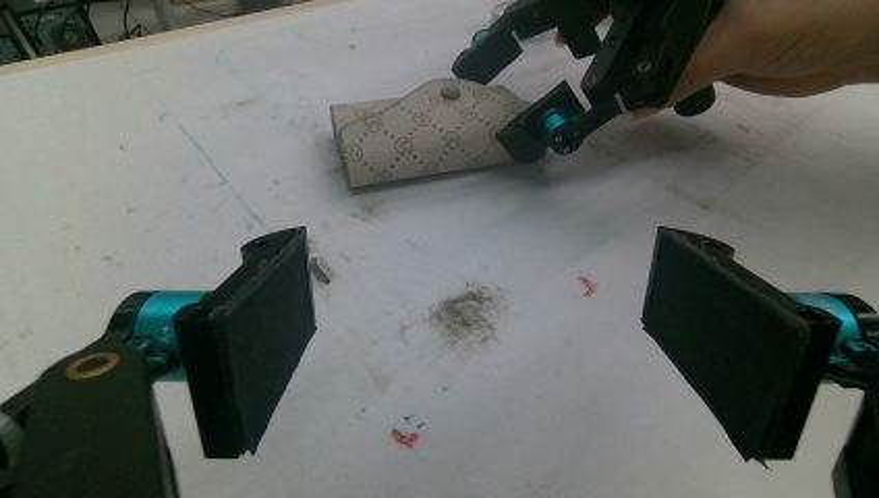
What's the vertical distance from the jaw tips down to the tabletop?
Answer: 6.1 centimeters
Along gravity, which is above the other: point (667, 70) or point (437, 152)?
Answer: Point (667, 70)
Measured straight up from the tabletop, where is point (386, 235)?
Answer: 0.0 centimeters
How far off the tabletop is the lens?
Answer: 14.7 centimeters
